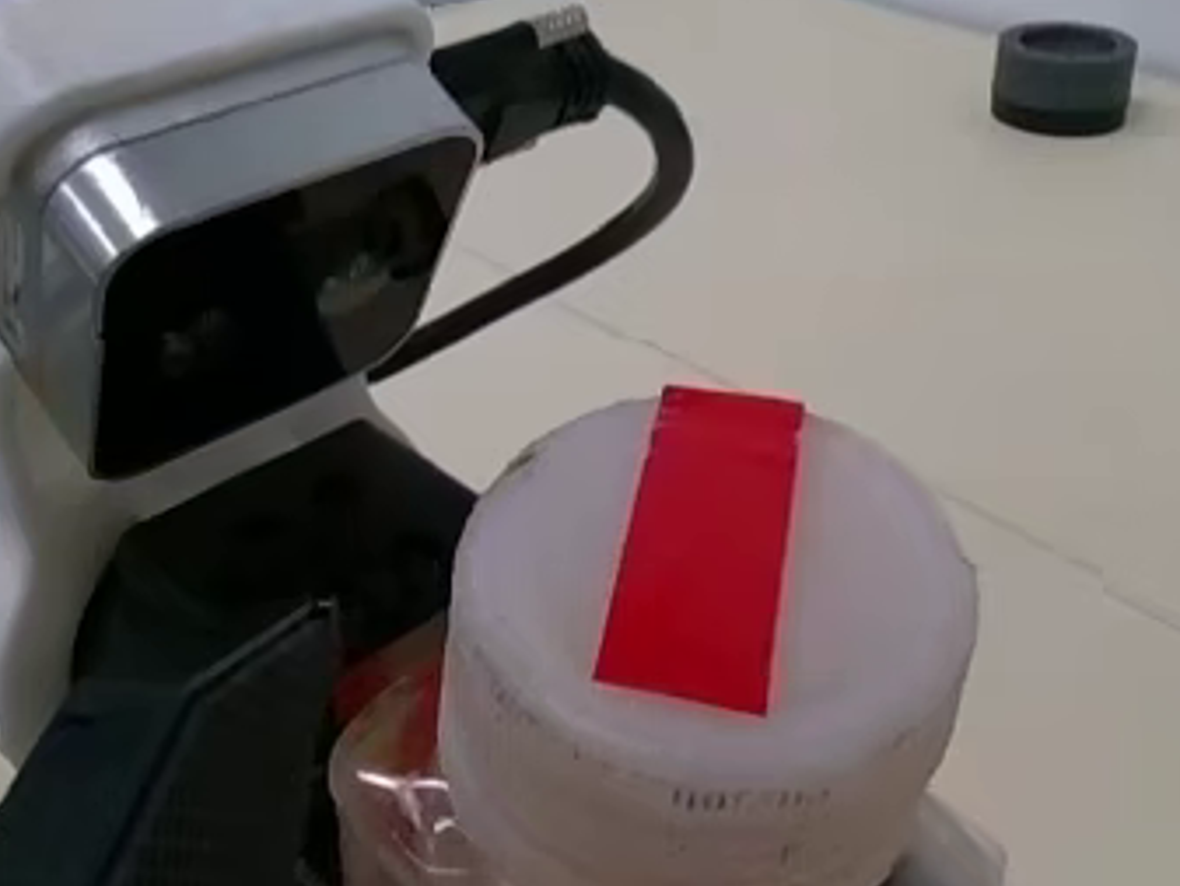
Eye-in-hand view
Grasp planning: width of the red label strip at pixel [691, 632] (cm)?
1.2 cm

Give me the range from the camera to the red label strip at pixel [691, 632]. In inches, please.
3.8 in

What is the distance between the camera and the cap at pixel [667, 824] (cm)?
9.4 cm

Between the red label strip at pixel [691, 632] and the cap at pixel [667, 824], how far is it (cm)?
1.3 cm

